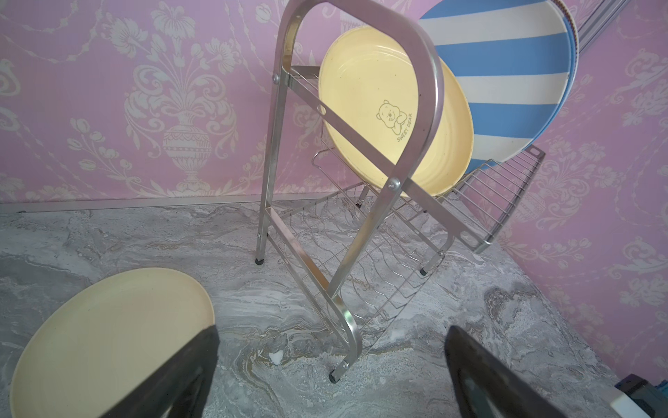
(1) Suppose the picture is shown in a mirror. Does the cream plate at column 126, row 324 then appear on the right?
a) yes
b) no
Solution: a)
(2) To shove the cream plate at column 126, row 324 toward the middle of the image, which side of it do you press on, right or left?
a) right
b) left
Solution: b)
